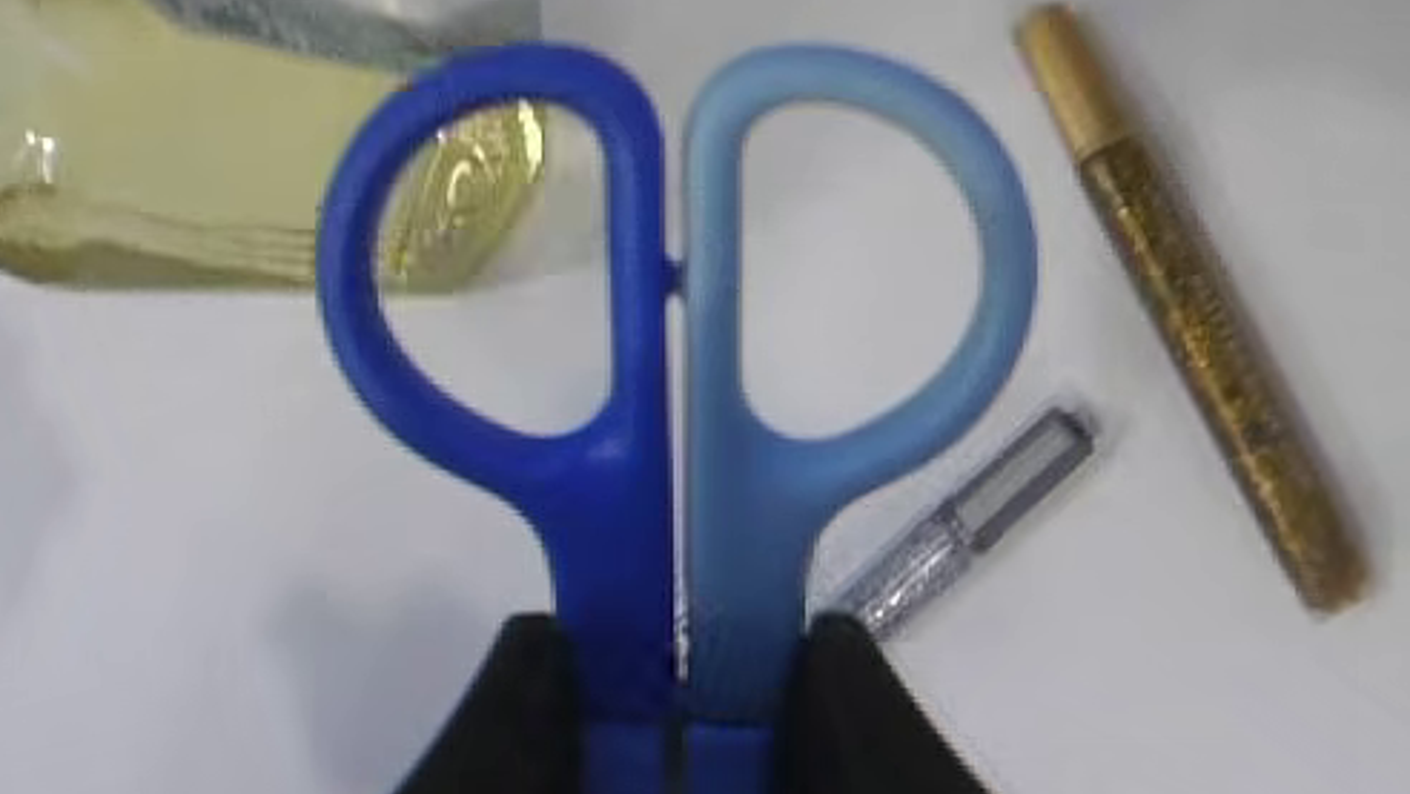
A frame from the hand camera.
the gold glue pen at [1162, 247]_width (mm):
16
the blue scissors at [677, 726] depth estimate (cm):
11.1
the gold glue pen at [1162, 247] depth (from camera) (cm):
27.8
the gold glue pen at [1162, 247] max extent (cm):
13.0
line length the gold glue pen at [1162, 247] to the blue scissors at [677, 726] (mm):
199
